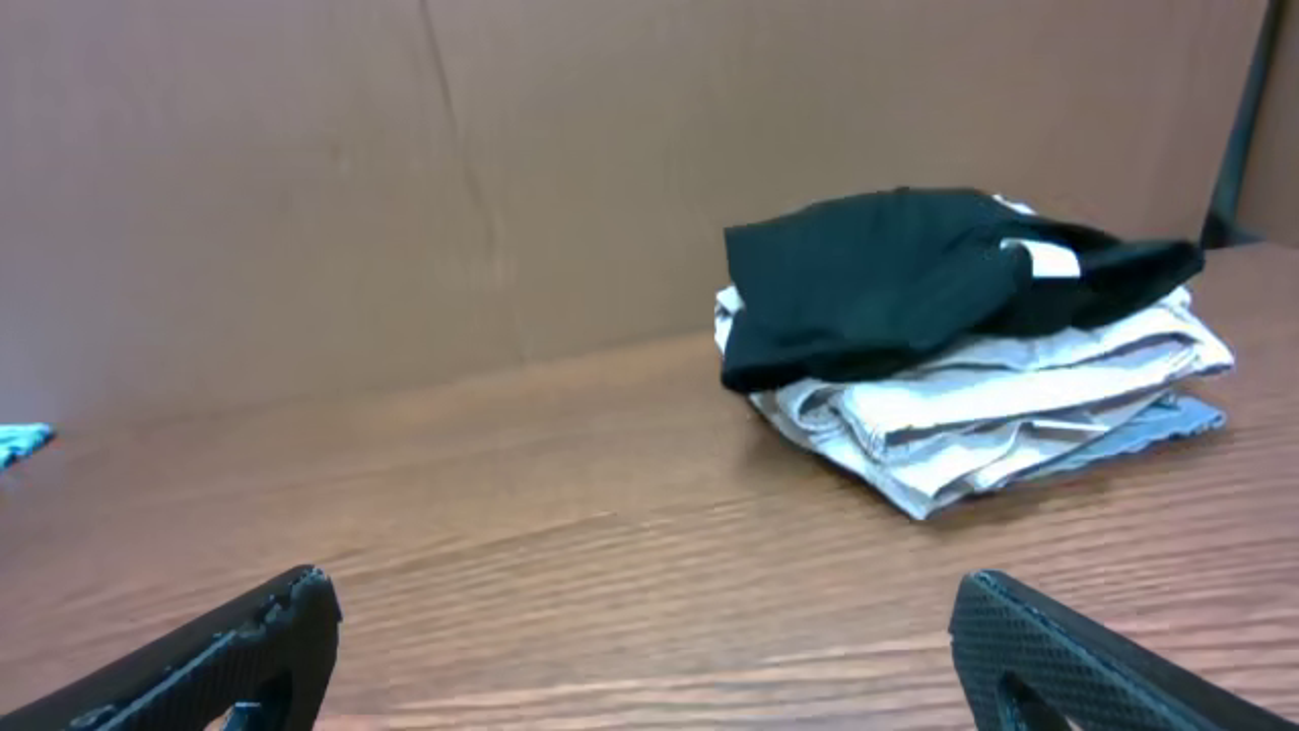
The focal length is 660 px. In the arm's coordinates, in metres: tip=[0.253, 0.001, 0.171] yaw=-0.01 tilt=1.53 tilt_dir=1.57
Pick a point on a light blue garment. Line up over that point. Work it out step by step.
Light blue garment: pixel (1180, 417)
Where the gripper would land: below the image
Offset right in the image ≈ 0.279 m
Offset up in the image ≈ 0.254 m
Image right, in the arm's axes = (cos(yaw), sin(yaw)) = (cos(-0.01), sin(-0.01)) = (1.000, -0.010)
Image up, in the arm's axes = (-sin(yaw), cos(yaw)) = (0.010, 1.000)
Move = offset right × image right + offset up × image up = 0.279 × (1.000, -0.010) + 0.254 × (0.010, 1.000) = (0.282, 0.251) m
Goal = tip + move = (0.253, 0.001) + (0.282, 0.251) = (0.535, 0.252) m
Length of the move = √(0.282² + 0.251²) = 0.378 m
Lined up already (within 0.02 m)? 0.378 ≥ 0.02, so no
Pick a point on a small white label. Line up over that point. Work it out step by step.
Small white label: pixel (1058, 264)
Where the gripper would land: below the image
Offset right in the image ≈ 0.201 m
Offset up in the image ≈ 0.254 m
Image right, in the arm's axes = (cos(yaw), sin(yaw)) = (cos(-0.01), sin(-0.01)) = (1.000, -0.010)
Image up, in the arm's axes = (-sin(yaw), cos(yaw)) = (0.010, 1.000)
Move = offset right × image right + offset up × image up = 0.201 × (1.000, -0.010) + 0.254 × (0.010, 1.000) = (0.204, 0.252) m
Goal = tip + move = (0.253, 0.001) + (0.204, 0.252) = (0.457, 0.253) m
Length of the move = √(0.204² + 0.252²) = 0.324 m
Lined up already (within 0.02 m)? 0.324 ≥ 0.02, so no
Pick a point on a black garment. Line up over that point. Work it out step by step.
Black garment: pixel (873, 275)
Where the gripper would land: below the image
Offset right in the image ≈ 0.128 m
Offset up in the image ≈ 0.324 m
Image right, in the arm's axes = (cos(yaw), sin(yaw)) = (cos(-0.01), sin(-0.01)) = (1.000, -0.010)
Image up, in the arm's axes = (-sin(yaw), cos(yaw)) = (0.010, 1.000)
Move = offset right × image right + offset up × image up = 0.128 × (1.000, -0.010) + 0.324 × (0.010, 1.000) = (0.131, 0.323) m
Goal = tip + move = (0.253, 0.001) + (0.131, 0.323) = (0.384, 0.324) m
Length of the move = √(0.131² + 0.323²) = 0.349 m
Lined up already (within 0.02 m)? 0.349 ≥ 0.02, so no
